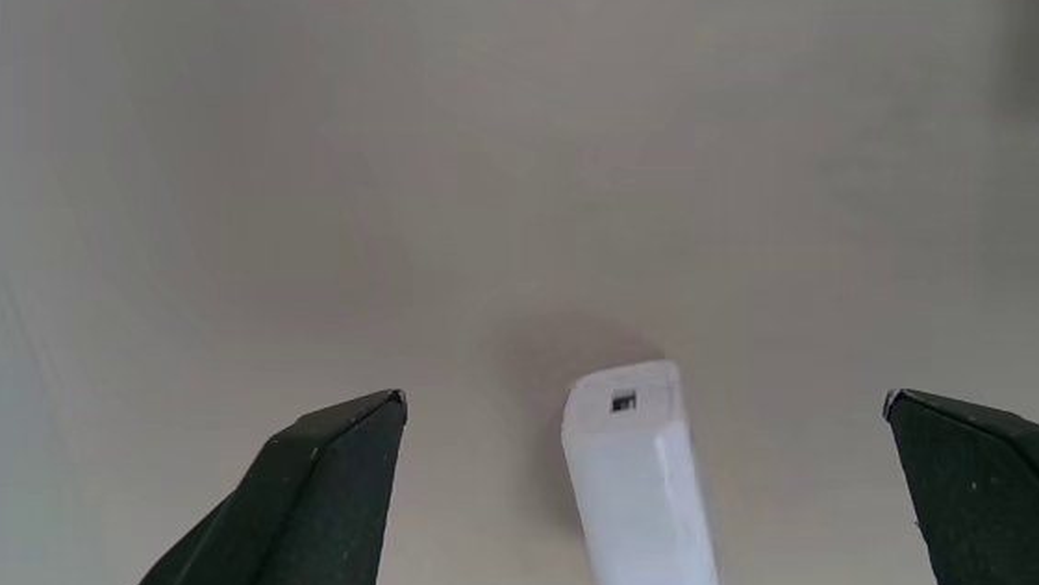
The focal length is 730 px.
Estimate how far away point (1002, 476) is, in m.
0.07
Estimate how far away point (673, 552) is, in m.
0.13
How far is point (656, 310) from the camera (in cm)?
15.2
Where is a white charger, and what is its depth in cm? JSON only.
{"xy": [645, 508], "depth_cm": 13.1}
